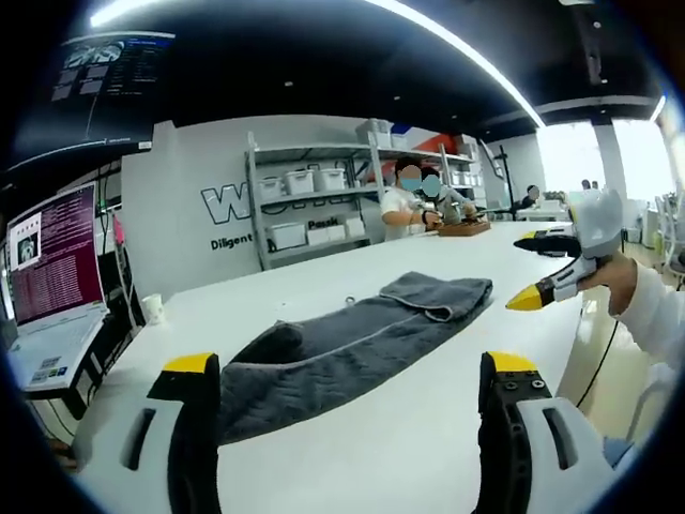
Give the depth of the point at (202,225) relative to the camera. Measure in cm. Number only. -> 231.9
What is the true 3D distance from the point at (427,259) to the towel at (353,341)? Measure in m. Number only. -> 0.583
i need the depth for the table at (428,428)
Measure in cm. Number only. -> 16.1
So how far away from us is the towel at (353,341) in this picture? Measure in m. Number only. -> 0.352
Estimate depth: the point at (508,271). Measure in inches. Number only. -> 20.6
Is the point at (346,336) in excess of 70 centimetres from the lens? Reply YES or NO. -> NO.
